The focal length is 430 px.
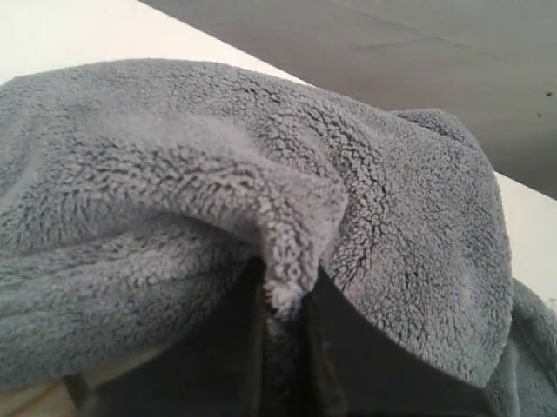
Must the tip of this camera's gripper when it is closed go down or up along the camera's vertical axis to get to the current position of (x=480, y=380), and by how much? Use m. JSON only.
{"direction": "down", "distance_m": 0.031}

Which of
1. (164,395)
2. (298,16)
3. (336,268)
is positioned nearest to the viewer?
(164,395)

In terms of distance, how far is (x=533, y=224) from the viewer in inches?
12.09

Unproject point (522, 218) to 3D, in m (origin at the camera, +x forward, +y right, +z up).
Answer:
(0.307, 0.174, -0.020)

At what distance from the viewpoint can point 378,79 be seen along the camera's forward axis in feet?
2.074

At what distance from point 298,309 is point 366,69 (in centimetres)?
56.9

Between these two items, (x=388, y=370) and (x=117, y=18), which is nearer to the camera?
(x=388, y=370)

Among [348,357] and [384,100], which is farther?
[384,100]

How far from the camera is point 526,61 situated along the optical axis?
0.550 metres

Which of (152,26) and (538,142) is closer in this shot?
(152,26)

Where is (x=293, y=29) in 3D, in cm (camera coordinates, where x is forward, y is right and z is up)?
(59.4, 2.2, 22.4)

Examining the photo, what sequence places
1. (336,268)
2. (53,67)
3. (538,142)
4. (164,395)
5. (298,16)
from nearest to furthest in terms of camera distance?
(164,395) < (336,268) < (53,67) < (298,16) < (538,142)

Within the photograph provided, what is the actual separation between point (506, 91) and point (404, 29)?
0.566ft

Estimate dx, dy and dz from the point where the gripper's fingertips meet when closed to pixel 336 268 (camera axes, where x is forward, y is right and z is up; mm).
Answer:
(16, 17, 9)

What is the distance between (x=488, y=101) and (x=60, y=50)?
55.9cm

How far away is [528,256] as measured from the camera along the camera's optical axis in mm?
293

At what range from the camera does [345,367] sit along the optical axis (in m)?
0.066

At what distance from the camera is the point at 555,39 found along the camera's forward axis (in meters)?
0.517

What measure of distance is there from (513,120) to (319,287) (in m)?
0.641

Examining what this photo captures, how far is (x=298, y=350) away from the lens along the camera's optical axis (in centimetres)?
10.4

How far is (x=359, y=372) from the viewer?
6.3 centimetres

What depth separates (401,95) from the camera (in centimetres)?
64.7

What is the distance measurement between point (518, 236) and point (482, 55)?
1.140 ft

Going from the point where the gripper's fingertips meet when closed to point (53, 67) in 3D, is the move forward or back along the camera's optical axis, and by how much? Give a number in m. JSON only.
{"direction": "forward", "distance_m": 0.137}

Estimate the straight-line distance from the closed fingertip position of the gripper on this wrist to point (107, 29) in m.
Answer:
0.239

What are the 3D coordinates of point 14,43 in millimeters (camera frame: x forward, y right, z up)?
(257, -156, 88)
